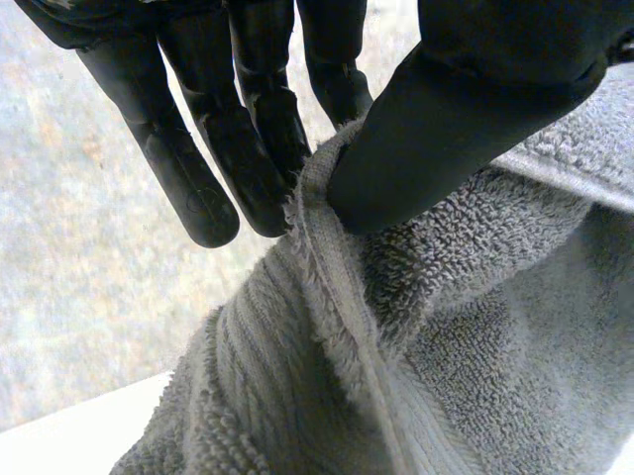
Q1. Range to the spot at pixel (125,331)?
a) 18.2in
b) 26.2in
A1. b

Q2. How far away does the spot at pixel (156,387) sit from the point where this was shot?
a) 25.7in
b) 16.3in
A2. a

Q3. What distance is the spot at pixel (64,439) from the camera at?
a) 15.5in
b) 21.9in
c) 11.0in
d) 31.0in
A3. b

Q4. What's the camera depth reading for the spot at pixel (1,314)?
a) 15.0in
b) 23.8in
A4. b

Q5. Tell me the distance from the camera to the spot at pixel (111,318).
a) 56.5in
b) 25.9in
A5. b

Q6. From the camera, how far is the spot at pixel (215,251)?
a) 12.7in
b) 27.8in
c) 133.4in
d) 60.9in
A6. b

